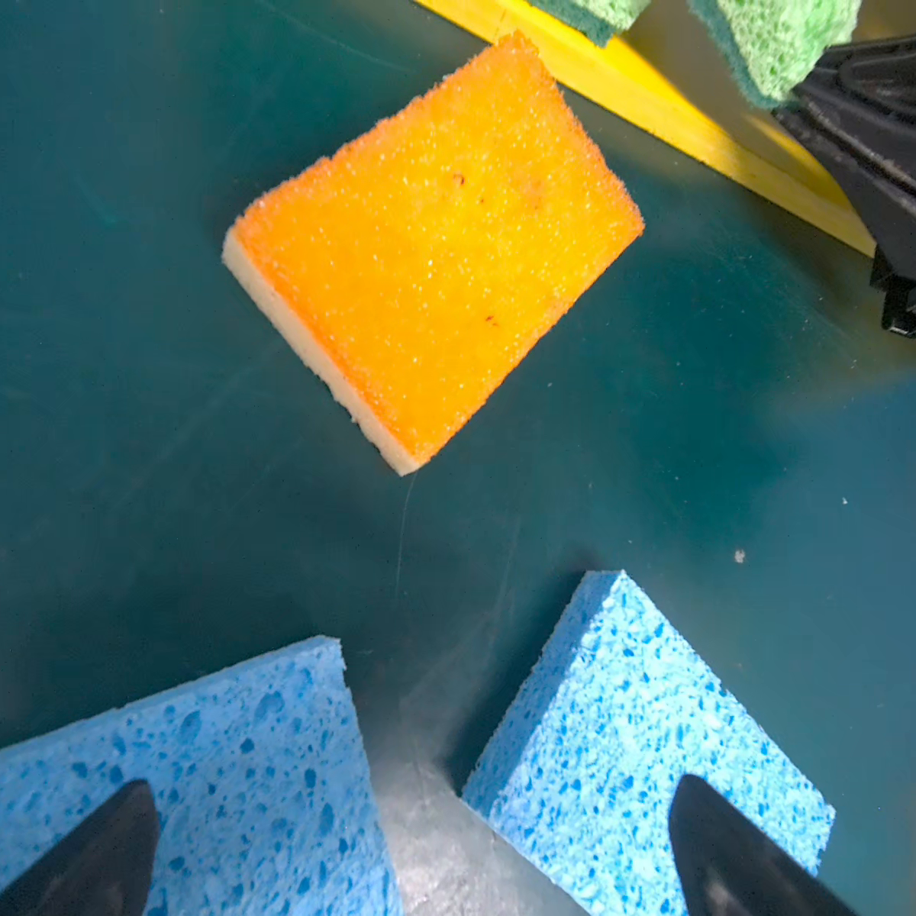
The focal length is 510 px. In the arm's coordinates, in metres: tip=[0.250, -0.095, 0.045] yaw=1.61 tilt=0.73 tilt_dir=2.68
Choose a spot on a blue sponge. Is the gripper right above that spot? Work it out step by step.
Blue sponge: pixel (623, 717)
Going straight down, the gripper lands at: (362, 752)
Offset right in the picture ≈ 0.078 m
Offset up in the picture ≈ 0.000 m
Picture right, in the arm's axes = (cos(yaw), sin(yaw)) = (cos(1.61), sin(1.61)) = (-0.039, 0.999)
Picture up, in the arm's axes = (-sin(yaw), cos(yaw)) = (-0.999, -0.039)
Move = offset right × picture right + offset up × picture up = 0.078 × (-0.039, 0.999) + 0.000 × (-0.999, -0.039) = (-0.003, 0.078) m
New position = tip + move = (0.250, -0.095) + (-0.003, 0.078) = (0.247, -0.017) m
Length of the move = √((-0.003)² + 0.078²) = 0.078 m
Lined up (within 0.02 m)? 0.078 ≥ 0.02, so no
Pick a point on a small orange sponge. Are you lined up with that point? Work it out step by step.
Small orange sponge: pixel (414, 259)
Going straight down, the gripper lands at: (362, 752)
Offset right in the picture ≈ 0.009 m
Offset up in the picture ≈ 0.111 m
Picture right, in the arm's axes = (cos(yaw), sin(yaw)) = (cos(1.61), sin(1.61)) = (-0.039, 0.999)
Picture up, in the arm's axes = (-sin(yaw), cos(yaw)) = (-0.999, -0.039)
Move = offset right × picture right + offset up × picture up = 0.009 × (-0.039, 0.999) + 0.111 × (-0.999, -0.039) = (-0.111, 0.005) m
New position = tip + move = (0.250, -0.095) + (-0.111, 0.005) = (0.139, -0.090) m
Length of the move = √((-0.111)² + 0.005²) = 0.111 m
Lined up (within 0.02 m)? 0.111 ≥ 0.02, so no
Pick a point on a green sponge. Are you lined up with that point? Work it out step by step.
Green sponge: pixel (770, 36)
Going straight down, the gripper lands at: (362, 752)
Offset right in the picture ≈ 0.116 m
Offset up in the picture ≈ 0.190 m
Picture right, in the arm's axes = (cos(yaw), sin(yaw)) = (cos(1.61), sin(1.61)) = (-0.039, 0.999)
Picture up, in the arm's axes = (-sin(yaw), cos(yaw)) = (-0.999, -0.039)
Move = offset right × picture right + offset up × picture up = 0.116 × (-0.039, 0.999) + 0.190 × (-0.999, -0.039) = (-0.194, 0.108) m
New position = tip + move = (0.250, -0.095) + (-0.194, 0.108) = (0.056, 0.013) m
Length of the move = √((-0.194)² + 0.108²) = 0.222 m
Lined up (within 0.02 m)? 0.222 ≥ 0.02, so no
